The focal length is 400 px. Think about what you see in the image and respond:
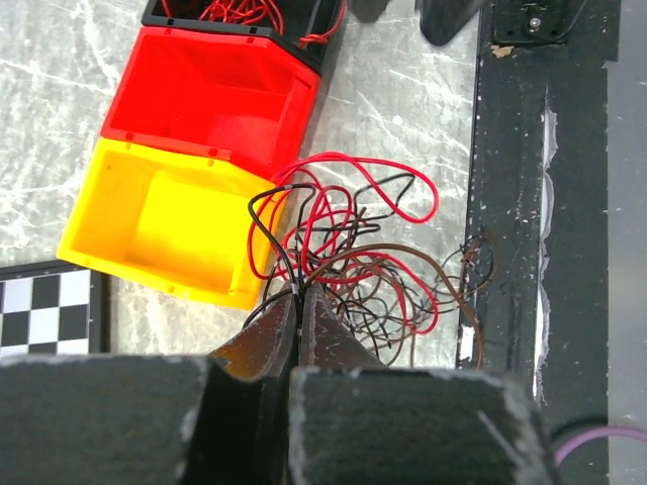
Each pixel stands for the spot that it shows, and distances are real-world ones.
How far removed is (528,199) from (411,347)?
173 mm

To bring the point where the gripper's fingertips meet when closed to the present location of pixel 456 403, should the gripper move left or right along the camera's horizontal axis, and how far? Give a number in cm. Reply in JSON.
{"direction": "right", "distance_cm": 1.7}

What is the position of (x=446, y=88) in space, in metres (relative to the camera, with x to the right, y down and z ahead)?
(0.126, -0.159, 0.400)

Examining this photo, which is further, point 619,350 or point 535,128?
point 535,128

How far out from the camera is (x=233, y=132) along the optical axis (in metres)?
0.435

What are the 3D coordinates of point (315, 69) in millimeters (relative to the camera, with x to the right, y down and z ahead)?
(-6, -175, 391)

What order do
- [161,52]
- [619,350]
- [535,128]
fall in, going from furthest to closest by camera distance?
[161,52] > [535,128] > [619,350]

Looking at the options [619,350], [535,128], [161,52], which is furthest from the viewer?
[161,52]

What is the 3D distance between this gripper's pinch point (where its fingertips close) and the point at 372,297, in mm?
230

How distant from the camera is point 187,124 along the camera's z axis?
44.7 centimetres

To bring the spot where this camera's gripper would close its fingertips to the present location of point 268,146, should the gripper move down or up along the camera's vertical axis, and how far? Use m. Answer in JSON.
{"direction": "up", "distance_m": 0.124}

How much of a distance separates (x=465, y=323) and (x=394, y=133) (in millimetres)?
197

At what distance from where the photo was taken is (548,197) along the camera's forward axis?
357 mm

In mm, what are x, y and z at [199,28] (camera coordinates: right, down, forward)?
(-117, -206, 374)

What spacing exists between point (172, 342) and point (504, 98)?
0.413 metres

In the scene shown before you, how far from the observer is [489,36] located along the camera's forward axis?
0.399 metres

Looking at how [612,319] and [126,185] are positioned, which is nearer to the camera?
[612,319]

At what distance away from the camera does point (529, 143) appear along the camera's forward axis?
371 millimetres

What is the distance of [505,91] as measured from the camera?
38.5cm

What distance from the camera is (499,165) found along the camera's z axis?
37.4 cm

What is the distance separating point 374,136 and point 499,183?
0.426 feet

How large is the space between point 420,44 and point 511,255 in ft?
0.778

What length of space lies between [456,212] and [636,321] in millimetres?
172

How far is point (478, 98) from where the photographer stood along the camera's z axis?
1.281 ft

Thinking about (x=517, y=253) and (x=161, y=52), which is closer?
(x=517, y=253)

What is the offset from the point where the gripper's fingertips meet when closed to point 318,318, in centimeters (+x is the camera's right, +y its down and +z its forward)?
(0.5, 0.2, -4.4)

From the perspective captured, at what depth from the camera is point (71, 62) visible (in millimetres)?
501
